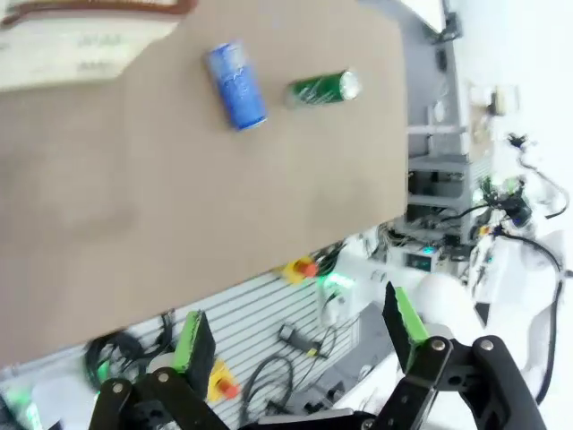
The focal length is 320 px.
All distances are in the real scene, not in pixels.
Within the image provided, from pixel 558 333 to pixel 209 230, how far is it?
0.795 metres

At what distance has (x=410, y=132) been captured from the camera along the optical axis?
8.961ft

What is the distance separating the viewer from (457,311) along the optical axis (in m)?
0.660

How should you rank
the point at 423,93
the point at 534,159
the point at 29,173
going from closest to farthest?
the point at 29,173, the point at 534,159, the point at 423,93

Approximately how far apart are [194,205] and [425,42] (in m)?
3.827

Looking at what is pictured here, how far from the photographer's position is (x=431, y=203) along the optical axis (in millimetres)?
2564

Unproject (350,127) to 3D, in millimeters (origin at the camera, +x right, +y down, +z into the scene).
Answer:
(145, -213, 718)

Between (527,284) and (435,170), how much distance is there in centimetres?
150.9

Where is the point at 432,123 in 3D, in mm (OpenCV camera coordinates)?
(1691, -1129, 3418)

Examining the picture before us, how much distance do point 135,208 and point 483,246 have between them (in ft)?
9.365

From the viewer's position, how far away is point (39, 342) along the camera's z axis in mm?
325

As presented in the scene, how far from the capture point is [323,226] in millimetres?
703

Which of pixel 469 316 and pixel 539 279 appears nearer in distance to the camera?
pixel 469 316

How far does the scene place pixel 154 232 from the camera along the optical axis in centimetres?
43.8

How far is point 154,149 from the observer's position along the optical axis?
1.373ft

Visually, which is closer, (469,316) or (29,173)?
(29,173)

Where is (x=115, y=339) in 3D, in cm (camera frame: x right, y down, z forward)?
(-31.3, 21.8, 51.0)

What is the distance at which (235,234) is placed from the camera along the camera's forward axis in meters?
0.541

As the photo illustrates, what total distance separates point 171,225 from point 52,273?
0.187 metres

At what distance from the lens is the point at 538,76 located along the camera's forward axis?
2471 mm

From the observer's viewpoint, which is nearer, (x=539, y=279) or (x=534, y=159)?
(x=534, y=159)

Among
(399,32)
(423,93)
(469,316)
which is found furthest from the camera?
(423,93)

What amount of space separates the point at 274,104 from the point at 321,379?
91.8 cm
